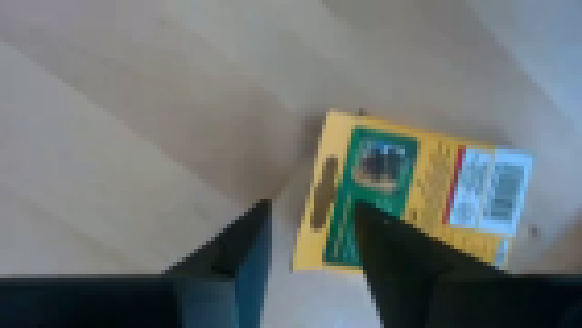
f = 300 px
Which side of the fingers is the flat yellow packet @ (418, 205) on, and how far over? 1.8 inches right.
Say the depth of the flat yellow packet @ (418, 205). 5.0 inches.
